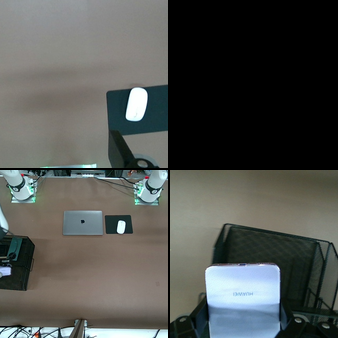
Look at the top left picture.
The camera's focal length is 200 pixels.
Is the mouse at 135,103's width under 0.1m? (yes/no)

Yes

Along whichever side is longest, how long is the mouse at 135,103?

About 0.112m

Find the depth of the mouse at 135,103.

About 0.638m

